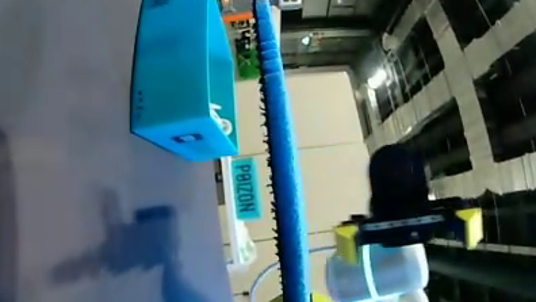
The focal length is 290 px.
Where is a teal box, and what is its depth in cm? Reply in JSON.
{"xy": [245, 176], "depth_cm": 189.2}
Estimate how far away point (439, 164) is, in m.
5.869
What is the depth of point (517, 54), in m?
3.542
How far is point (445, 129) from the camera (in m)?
5.588
